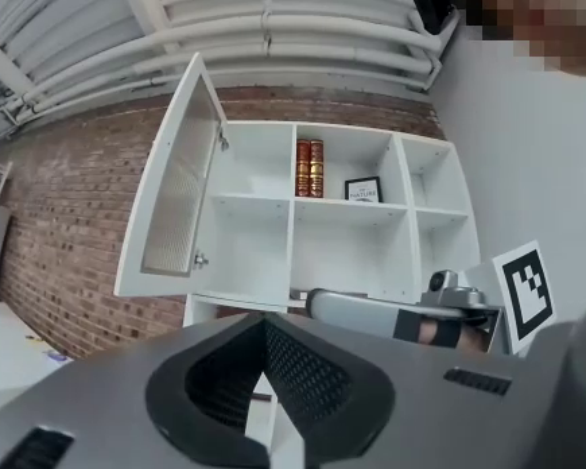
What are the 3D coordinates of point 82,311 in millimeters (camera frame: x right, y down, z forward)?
(-1127, 475, 748)

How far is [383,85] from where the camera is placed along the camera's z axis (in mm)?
1164

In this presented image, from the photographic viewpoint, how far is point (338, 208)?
26.34 inches

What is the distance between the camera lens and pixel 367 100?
3.718ft

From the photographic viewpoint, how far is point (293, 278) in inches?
31.50

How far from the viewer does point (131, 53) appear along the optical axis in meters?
0.70

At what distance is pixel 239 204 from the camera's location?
2.219ft

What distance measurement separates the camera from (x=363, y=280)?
2.677 ft

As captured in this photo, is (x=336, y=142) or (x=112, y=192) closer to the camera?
(x=336, y=142)

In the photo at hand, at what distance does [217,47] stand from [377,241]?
4.398ft

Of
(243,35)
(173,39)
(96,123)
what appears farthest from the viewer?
(96,123)

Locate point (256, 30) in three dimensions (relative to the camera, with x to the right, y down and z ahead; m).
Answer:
(-0.148, -1.044, 0.733)

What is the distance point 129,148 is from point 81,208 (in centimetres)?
50.7

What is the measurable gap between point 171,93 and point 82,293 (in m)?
1.45

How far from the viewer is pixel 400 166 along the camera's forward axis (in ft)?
2.25

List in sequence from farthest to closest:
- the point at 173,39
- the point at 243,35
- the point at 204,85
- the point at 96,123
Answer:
the point at 96,123 → the point at 243,35 → the point at 173,39 → the point at 204,85

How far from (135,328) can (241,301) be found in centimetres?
70.2

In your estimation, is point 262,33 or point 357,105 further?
point 357,105

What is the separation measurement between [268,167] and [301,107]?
1.709ft

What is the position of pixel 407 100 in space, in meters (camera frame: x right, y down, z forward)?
(0.826, -0.894, 1.167)

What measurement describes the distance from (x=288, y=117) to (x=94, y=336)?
5.391ft

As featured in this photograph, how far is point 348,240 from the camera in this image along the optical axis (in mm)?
847

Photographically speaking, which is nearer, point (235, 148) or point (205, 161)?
point (205, 161)
